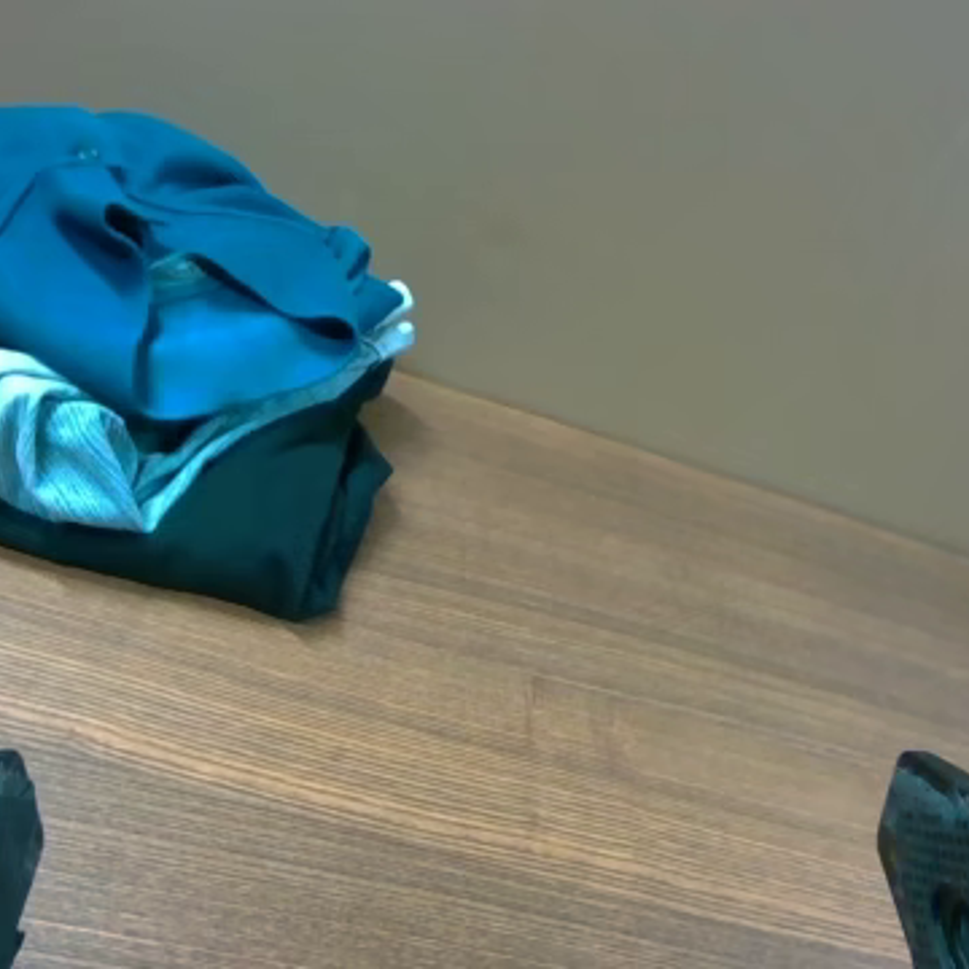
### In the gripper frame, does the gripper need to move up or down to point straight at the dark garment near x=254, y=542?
down

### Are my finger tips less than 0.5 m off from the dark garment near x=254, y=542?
yes

